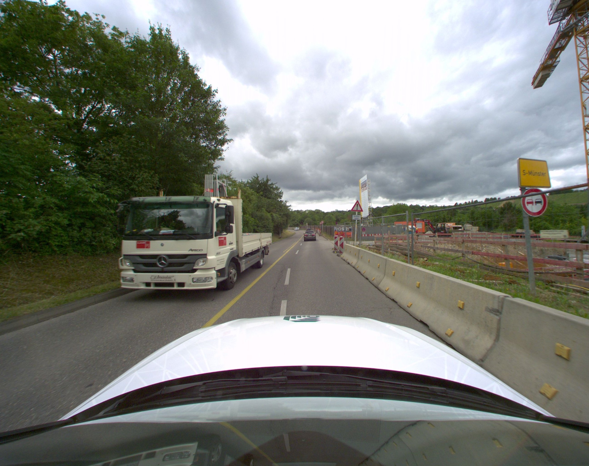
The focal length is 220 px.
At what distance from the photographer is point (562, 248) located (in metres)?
25.2

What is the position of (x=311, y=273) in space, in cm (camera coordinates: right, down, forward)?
(49, 152, 822)

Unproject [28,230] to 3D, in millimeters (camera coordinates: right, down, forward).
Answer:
(-6834, -34, 5581)

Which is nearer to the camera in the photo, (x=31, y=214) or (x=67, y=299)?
(x=67, y=299)

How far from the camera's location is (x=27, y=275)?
5506mm

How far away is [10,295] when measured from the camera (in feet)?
15.7

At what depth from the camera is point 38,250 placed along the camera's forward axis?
6.22 meters

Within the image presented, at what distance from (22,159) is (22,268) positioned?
2821mm

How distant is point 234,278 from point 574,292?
8200mm

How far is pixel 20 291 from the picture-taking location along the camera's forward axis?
5.00 metres

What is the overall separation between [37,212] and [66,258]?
4.85 ft

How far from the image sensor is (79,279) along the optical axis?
6280 millimetres

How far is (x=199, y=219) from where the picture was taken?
22.8ft

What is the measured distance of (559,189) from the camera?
2.28 meters

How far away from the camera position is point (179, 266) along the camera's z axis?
5.05 metres

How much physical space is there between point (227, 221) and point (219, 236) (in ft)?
4.04

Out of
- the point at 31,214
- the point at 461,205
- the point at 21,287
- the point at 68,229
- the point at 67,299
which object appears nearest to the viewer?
the point at 461,205

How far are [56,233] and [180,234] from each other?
427 cm

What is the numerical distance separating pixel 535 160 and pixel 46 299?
1134 centimetres

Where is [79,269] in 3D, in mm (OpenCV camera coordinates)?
(-6608, 1134, 6649)

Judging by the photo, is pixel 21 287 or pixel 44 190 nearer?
pixel 21 287

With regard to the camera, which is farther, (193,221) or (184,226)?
(193,221)

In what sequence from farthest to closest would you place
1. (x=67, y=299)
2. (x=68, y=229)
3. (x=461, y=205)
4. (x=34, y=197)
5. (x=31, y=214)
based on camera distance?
(x=68, y=229) → (x=34, y=197) → (x=31, y=214) → (x=67, y=299) → (x=461, y=205)
